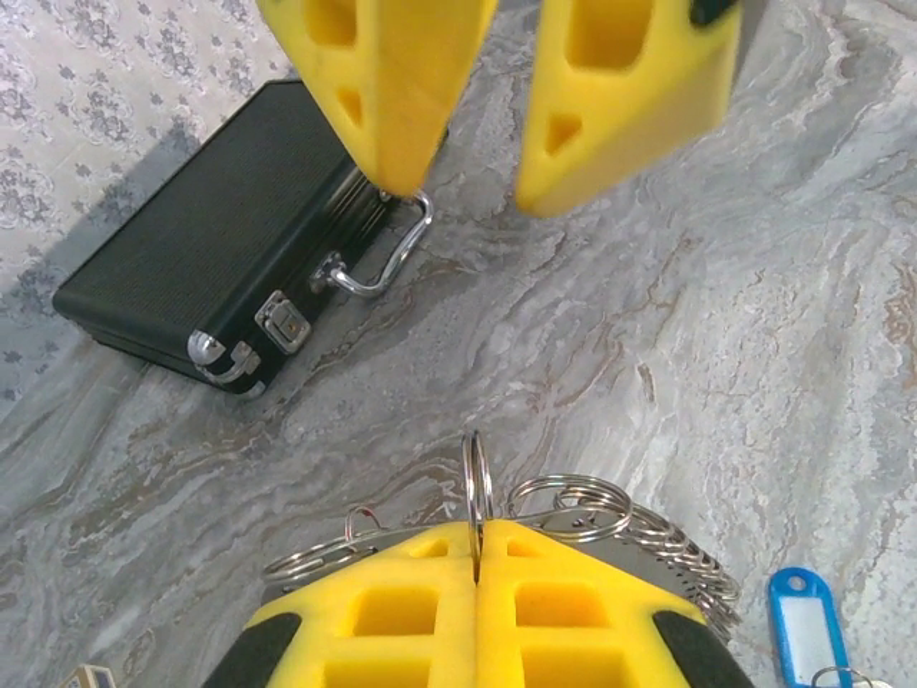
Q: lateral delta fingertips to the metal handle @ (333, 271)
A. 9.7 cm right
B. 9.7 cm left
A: B.
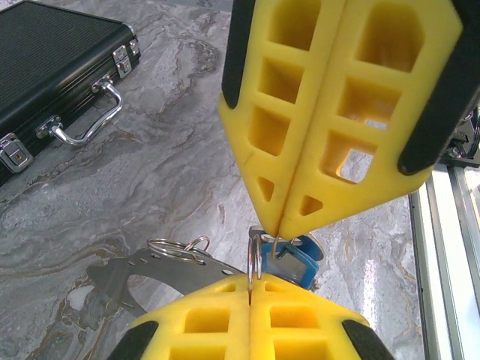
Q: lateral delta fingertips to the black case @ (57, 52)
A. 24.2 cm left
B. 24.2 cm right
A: A.
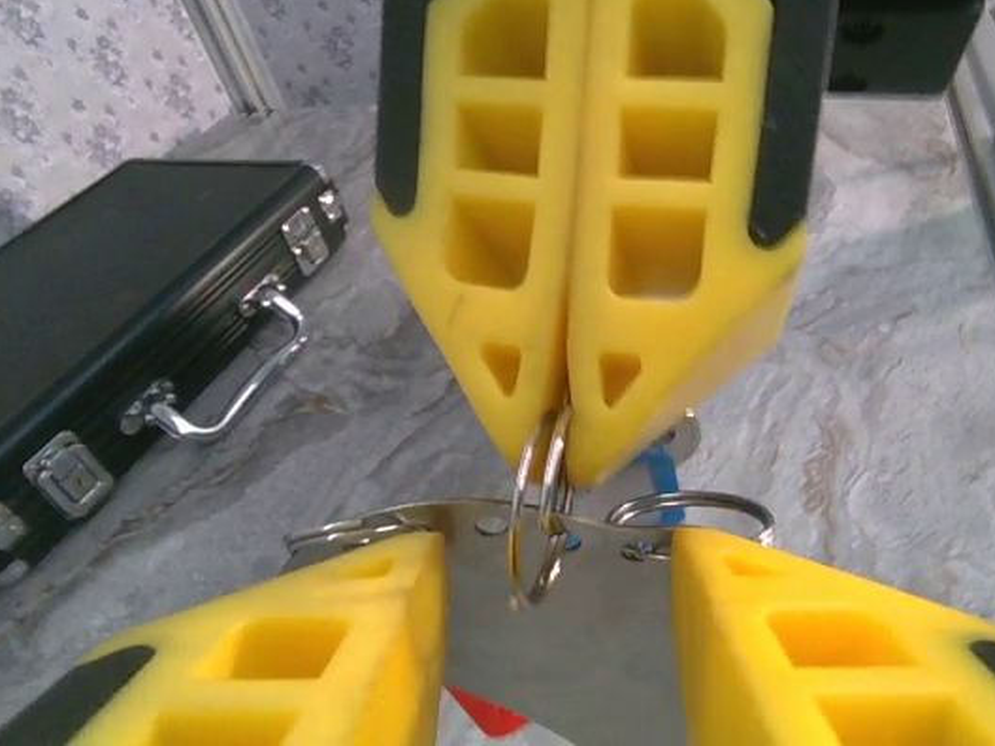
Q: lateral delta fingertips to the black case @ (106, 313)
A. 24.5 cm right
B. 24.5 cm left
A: B.
